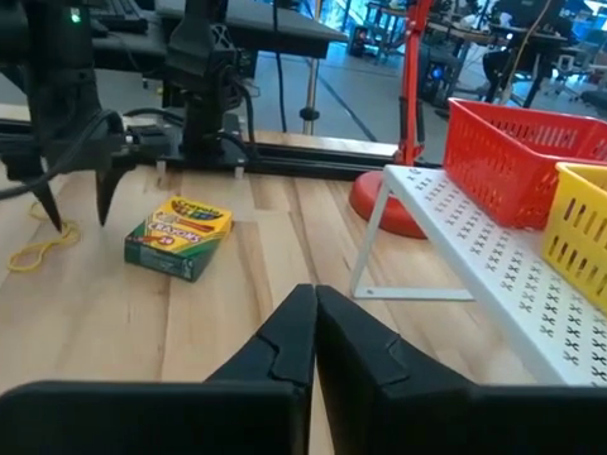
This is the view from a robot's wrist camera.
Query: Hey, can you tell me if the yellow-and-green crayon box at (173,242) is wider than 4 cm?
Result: yes
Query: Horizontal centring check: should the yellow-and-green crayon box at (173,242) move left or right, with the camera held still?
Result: right
